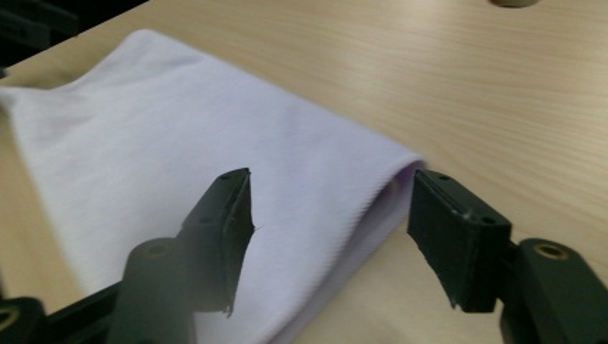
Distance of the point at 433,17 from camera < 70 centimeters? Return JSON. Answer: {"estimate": true}
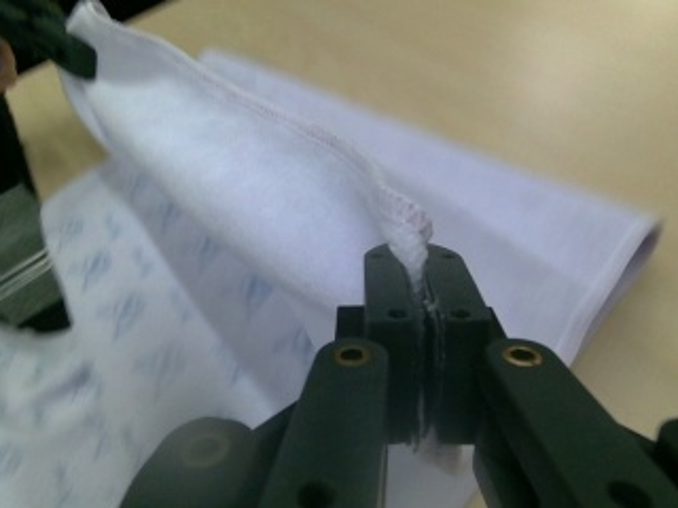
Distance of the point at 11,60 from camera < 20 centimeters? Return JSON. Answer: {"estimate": false}
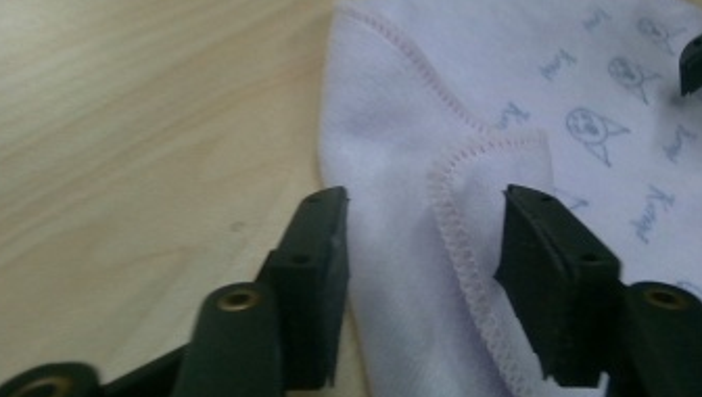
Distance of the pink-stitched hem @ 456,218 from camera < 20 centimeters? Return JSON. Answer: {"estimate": true}
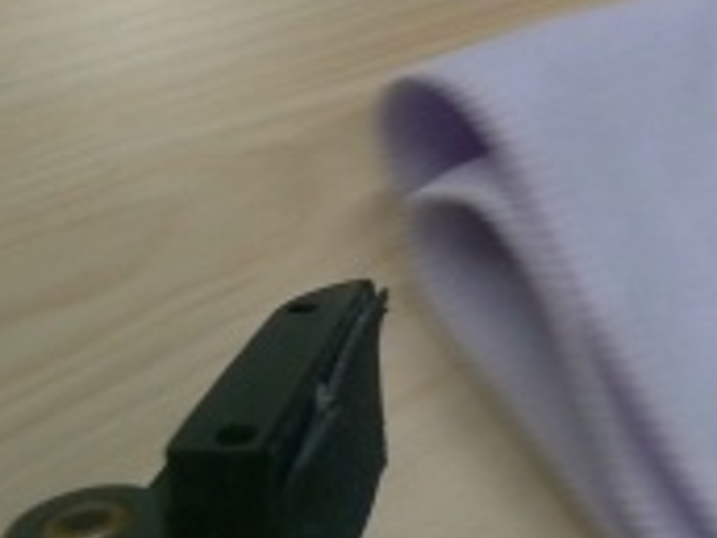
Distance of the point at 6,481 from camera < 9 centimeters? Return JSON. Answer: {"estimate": false}
